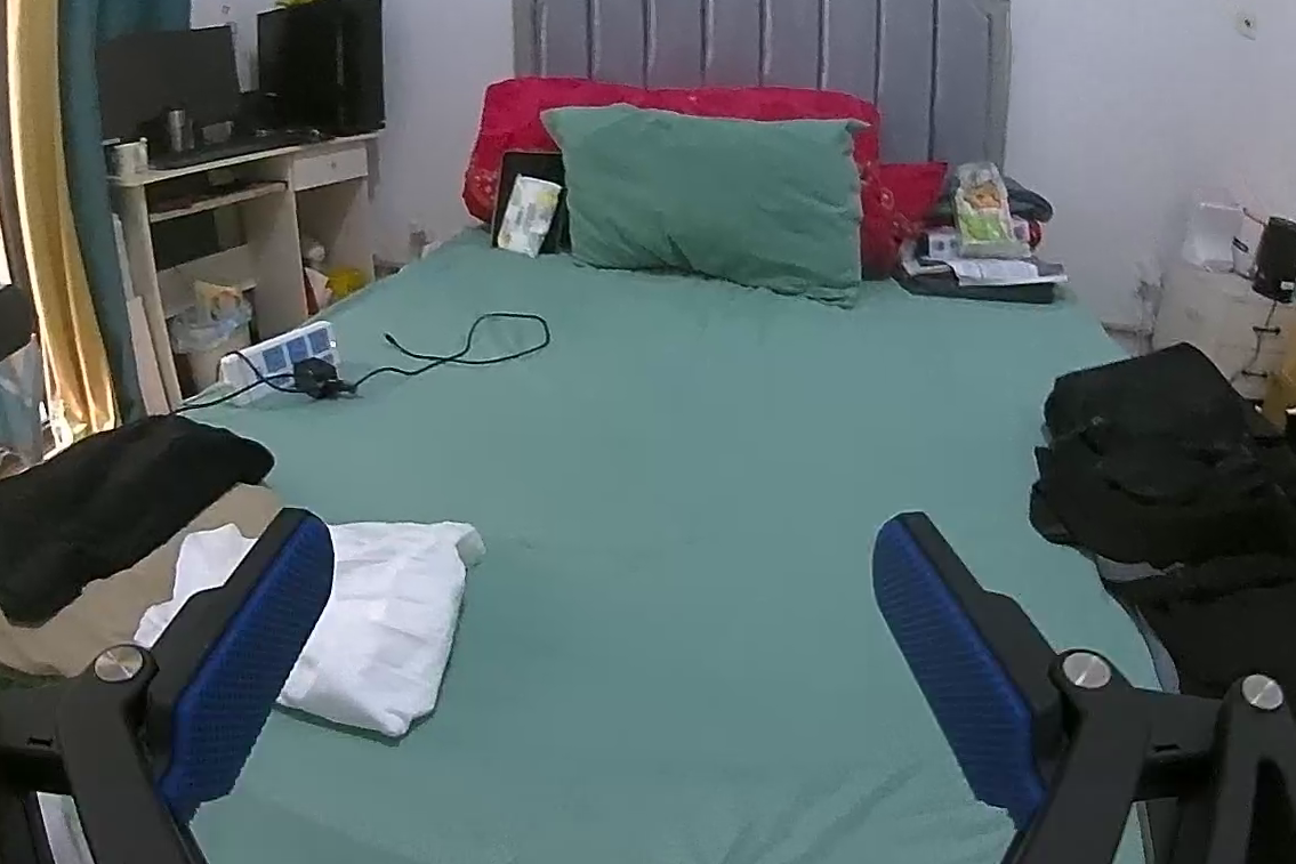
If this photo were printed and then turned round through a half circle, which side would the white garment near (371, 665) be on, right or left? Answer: right
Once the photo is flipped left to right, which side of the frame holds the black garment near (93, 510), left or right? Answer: right
